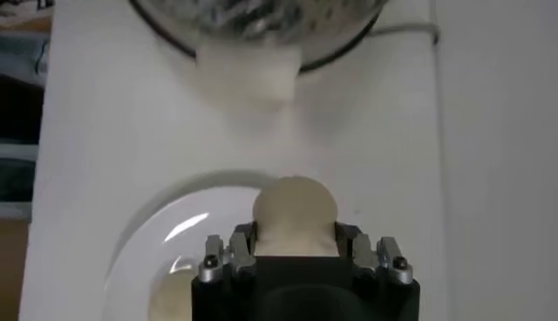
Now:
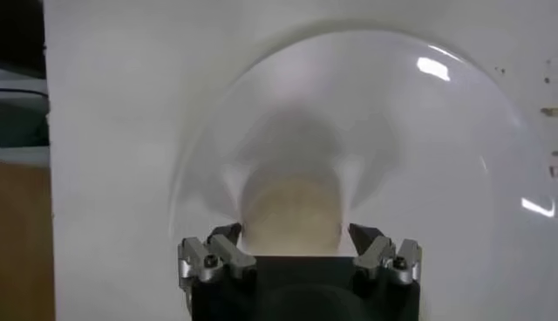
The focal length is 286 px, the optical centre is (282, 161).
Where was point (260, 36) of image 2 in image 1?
[173, 185]
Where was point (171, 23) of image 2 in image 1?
[119, 174]
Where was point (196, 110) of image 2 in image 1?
[128, 228]
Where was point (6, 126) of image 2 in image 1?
out of view
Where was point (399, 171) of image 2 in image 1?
hidden
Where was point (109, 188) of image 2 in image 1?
[64, 276]
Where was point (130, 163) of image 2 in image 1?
[81, 260]
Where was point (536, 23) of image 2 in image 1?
[339, 185]
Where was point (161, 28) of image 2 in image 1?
[113, 177]
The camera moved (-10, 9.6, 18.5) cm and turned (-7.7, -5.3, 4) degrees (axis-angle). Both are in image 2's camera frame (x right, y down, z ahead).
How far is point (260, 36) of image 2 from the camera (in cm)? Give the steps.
In image 1: (173, 185)
Lens distortion: small
Without the rotation = (173, 185) rotated by (7.7, 5.3, -4) degrees = (203, 153)
Parallax in y = 153 − 36 = 117 px
Pixels from centre = 153 − 161 = -8 px
Depth = (focal length × move down − pixels from centre × move ahead) / parallax = (286 × 9.6 − (-8) × 18.5) / 117 = (2745.6 − (-148)) / 117 = 2893.6 / 117 = 24.7 cm
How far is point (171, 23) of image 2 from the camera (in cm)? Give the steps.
In image 1: (119, 174)
Lens distortion: small
Without the rotation = (119, 174) rotated by (7.7, 5.3, -4) degrees = (152, 146)
Parallax in y = 146 − 23 = 123 px
Pixels from centre = 146 − 161 = -15 px
Depth = (focal length × move down − pixels from centre × move ahead) / parallax = (286 × 9.6 − (-15) × 18.5) / 123 = (2745.6 − (-277.5)) / 123 = 3023.1 / 123 = 24.6 cm
